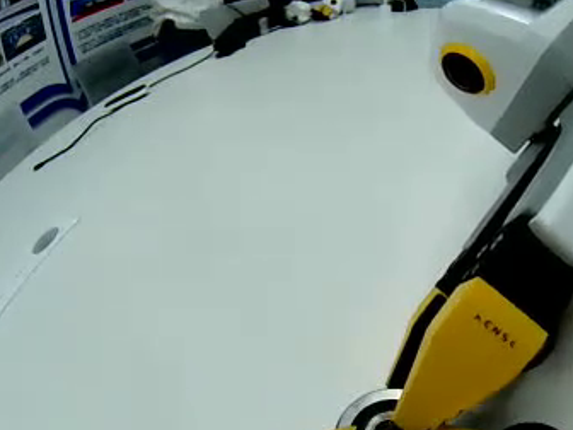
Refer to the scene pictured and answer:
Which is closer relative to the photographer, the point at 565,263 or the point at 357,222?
the point at 565,263

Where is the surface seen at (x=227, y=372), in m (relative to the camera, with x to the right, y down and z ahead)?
(-0.033, 0.077, 0.170)

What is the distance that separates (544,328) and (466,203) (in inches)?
6.74

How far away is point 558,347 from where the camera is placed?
0.128 metres

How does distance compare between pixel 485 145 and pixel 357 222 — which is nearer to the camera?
pixel 357 222

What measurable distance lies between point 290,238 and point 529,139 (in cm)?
15.7

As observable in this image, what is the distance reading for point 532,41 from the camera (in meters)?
0.094

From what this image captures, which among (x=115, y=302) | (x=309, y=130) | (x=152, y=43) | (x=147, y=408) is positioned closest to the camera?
(x=147, y=408)

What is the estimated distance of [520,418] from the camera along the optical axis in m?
0.110

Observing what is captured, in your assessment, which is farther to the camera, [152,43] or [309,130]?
[152,43]

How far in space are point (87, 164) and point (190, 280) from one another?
37.7 centimetres

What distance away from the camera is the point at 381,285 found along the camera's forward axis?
0.621 ft

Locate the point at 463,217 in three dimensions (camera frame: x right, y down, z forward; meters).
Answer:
(0.114, 0.000, 0.216)

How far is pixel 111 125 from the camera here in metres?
0.633

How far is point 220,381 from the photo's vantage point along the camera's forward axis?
16.6 centimetres

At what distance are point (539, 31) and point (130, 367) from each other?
0.253m

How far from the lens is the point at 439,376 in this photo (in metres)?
0.083

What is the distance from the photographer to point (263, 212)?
0.270 meters

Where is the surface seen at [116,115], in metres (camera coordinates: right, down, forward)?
(-0.369, -0.214, 0.690)

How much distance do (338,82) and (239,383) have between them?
432 mm

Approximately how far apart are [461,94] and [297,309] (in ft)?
0.450

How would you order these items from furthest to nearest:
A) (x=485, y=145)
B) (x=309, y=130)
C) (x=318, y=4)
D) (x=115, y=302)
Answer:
(x=318, y=4)
(x=309, y=130)
(x=485, y=145)
(x=115, y=302)

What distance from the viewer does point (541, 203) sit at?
78 millimetres
